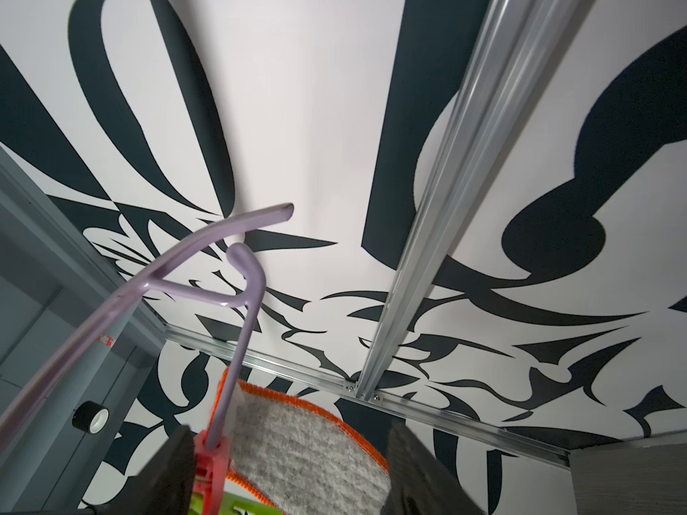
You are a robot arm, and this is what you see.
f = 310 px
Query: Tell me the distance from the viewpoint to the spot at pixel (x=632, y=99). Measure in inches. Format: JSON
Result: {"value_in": 8.0}
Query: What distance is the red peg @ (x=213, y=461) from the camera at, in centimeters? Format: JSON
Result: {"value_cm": 7.7}
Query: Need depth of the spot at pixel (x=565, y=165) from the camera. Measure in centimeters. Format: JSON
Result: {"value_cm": 23.9}
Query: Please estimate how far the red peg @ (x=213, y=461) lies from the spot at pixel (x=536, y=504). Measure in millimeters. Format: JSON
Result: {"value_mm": 821}
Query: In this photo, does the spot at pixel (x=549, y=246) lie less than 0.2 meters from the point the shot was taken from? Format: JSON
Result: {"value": false}
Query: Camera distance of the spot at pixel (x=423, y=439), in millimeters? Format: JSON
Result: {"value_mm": 702}
